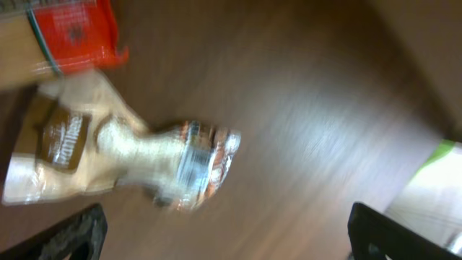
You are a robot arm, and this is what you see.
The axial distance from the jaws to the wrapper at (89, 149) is thirteen centimetres.
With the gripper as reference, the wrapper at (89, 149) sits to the left.
